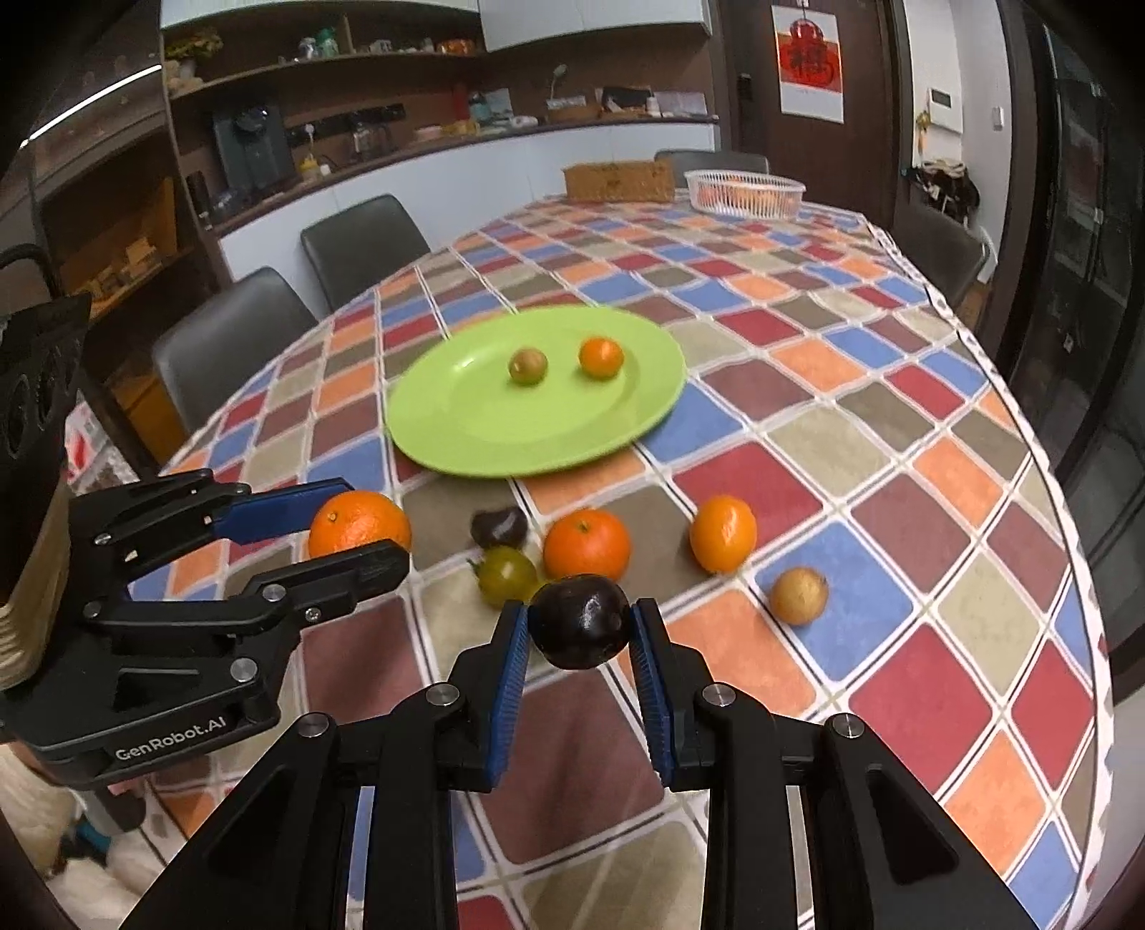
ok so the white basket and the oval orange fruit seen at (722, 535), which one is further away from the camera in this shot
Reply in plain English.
Seen from the camera, of the white basket and the oval orange fruit seen at (722, 535) the further one is the white basket.
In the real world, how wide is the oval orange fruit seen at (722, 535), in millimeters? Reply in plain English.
A grasp on the oval orange fruit seen at (722, 535) requires a jaw opening of about 36 millimeters.
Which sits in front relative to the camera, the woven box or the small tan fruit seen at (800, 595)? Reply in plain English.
Between the woven box and the small tan fruit seen at (800, 595), the one more in the foreground is the small tan fruit.
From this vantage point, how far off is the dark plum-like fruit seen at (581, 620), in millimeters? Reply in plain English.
In camera coordinates, the dark plum-like fruit seen at (581, 620) has a depth of 110 millimeters.
